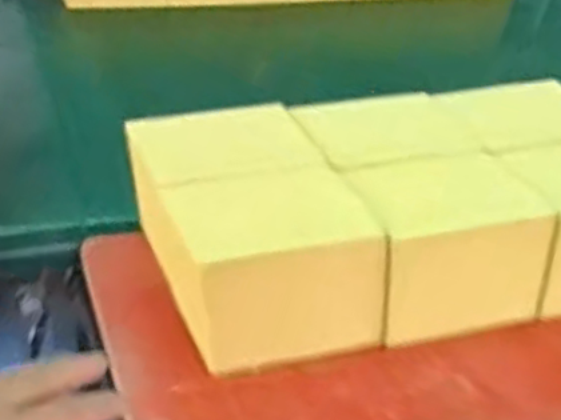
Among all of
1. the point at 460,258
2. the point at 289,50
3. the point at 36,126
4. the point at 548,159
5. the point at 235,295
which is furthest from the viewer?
the point at 289,50

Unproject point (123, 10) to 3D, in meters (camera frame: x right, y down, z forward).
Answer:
(-0.249, -0.316, 1.372)

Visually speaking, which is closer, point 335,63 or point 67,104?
point 67,104

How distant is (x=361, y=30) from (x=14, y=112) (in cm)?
70.1

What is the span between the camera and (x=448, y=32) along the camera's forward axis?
1.541 m

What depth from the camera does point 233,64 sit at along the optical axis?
4.857ft

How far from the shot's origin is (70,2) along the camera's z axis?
1.328 meters

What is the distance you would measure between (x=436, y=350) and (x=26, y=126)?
535mm

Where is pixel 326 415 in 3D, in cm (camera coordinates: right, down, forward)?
(3.7, 16.5, 67.9)

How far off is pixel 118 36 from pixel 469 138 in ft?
2.420

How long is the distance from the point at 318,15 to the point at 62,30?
0.427m

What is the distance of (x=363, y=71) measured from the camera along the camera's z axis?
1.541 m

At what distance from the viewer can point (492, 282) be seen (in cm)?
76.1

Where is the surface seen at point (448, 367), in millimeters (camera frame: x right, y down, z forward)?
(145, 137, 745)

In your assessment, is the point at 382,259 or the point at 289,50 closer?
the point at 382,259

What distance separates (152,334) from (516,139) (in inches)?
15.60

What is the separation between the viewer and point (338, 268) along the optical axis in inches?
26.93

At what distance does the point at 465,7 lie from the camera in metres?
1.528

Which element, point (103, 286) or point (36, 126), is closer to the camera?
point (103, 286)

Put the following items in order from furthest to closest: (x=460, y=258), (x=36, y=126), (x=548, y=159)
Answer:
(x=36, y=126)
(x=548, y=159)
(x=460, y=258)

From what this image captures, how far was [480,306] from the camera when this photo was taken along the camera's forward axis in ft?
2.530

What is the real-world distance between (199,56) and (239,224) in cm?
83.7

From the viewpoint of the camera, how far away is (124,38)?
55.00 inches
